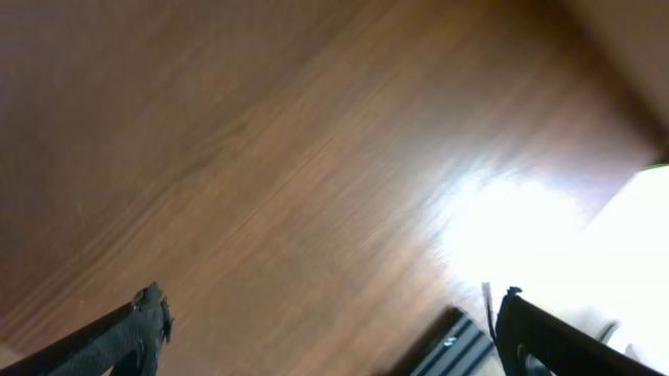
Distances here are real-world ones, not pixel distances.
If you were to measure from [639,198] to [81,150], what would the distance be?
0.653 m

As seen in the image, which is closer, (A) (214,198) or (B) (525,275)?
(A) (214,198)

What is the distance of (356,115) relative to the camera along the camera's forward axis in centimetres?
37.9

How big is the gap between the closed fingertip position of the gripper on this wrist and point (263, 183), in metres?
0.286

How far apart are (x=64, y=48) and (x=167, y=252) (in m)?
0.235

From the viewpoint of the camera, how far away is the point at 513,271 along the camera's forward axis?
15.94 inches

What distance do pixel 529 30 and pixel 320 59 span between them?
0.832ft

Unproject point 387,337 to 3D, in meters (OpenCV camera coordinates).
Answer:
(0.064, 0.174, 0.388)

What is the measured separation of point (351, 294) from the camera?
38.2 centimetres

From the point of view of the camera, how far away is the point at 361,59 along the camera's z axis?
0.378 metres

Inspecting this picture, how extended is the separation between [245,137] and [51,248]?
0.747 ft

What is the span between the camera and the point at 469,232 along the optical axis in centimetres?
39.7

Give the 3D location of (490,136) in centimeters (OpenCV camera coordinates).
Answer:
(18.7, -6.0, 39.7)

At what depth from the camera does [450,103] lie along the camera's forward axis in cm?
39.0

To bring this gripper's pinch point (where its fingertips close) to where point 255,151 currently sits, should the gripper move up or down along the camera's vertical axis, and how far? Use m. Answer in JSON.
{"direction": "up", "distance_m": 0.073}

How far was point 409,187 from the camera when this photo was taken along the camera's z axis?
38.7 centimetres

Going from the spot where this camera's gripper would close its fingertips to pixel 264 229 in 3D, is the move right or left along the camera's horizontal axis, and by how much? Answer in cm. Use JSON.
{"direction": "left", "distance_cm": 7.2}

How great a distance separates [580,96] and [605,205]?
0.138 metres

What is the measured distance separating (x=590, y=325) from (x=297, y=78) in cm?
46.6

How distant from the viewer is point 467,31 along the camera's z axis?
1.285 feet

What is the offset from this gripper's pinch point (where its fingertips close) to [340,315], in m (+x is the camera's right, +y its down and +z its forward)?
(0.010, 0.110, 0.286)

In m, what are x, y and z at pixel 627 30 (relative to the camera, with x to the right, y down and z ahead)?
(0.342, -0.180, 0.388)

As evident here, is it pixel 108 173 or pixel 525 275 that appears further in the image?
pixel 525 275

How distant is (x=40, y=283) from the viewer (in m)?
0.345

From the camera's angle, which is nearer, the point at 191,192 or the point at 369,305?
the point at 191,192
